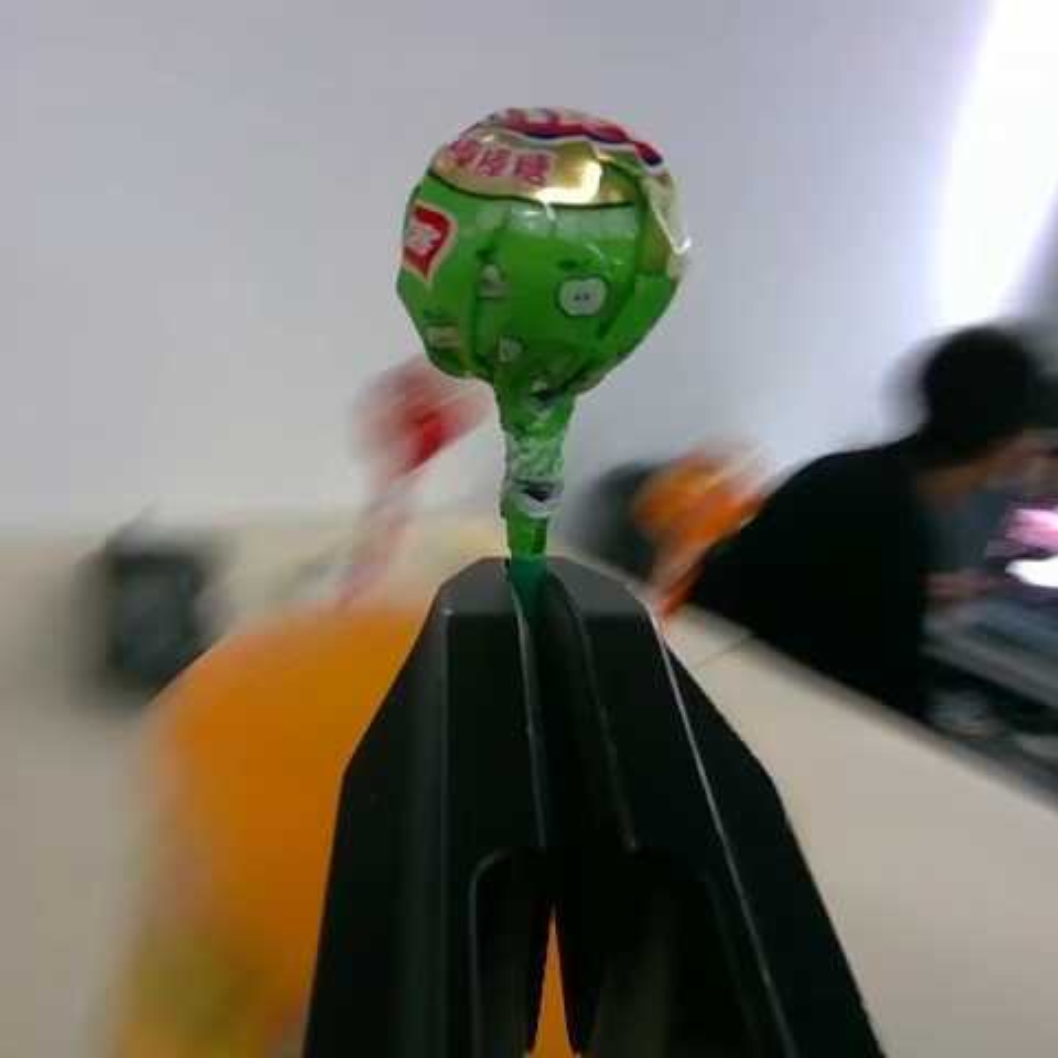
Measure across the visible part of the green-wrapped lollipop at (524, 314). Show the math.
Real size ≈ 2.9 cm
Edge pixels: (402, 252), (618, 363)
Size in pixels = sqrt((618 - 402)^2 + (363 - 252)^2) = 243 px
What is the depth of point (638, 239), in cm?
9.3
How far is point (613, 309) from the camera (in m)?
0.09
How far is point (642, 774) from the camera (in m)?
0.06
